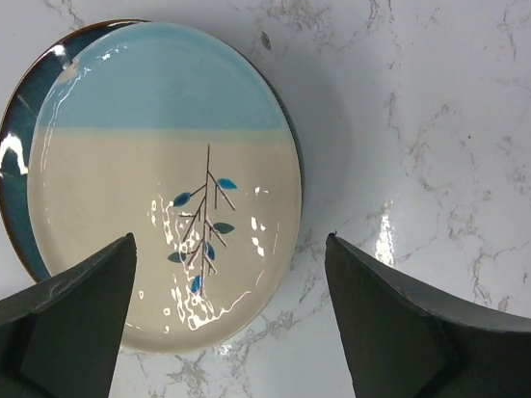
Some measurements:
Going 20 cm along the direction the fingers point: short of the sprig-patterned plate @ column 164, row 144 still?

No.

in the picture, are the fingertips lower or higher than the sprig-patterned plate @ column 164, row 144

Lower.

